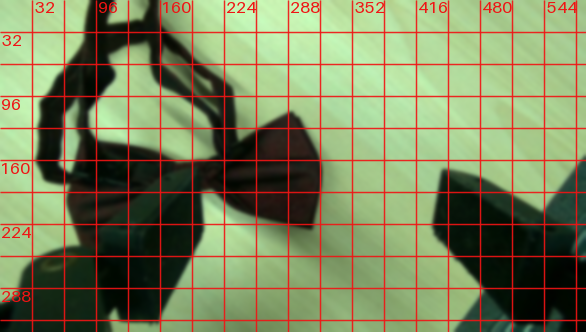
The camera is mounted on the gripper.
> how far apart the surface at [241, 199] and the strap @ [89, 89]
Approximately 9.5 centimetres.
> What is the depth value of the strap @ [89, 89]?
Approximately 15.1 centimetres.
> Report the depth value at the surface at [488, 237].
Approximately 7.5 centimetres.
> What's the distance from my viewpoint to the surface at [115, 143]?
Approximately 15.5 centimetres.
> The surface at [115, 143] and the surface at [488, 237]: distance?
Approximately 16.5 centimetres.
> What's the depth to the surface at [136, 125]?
Approximately 15.7 centimetres.
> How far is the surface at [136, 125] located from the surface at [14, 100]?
Approximately 6.3 centimetres.
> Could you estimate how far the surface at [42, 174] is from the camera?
Approximately 15.3 centimetres.
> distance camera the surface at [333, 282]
Approximately 16.0 centimetres.
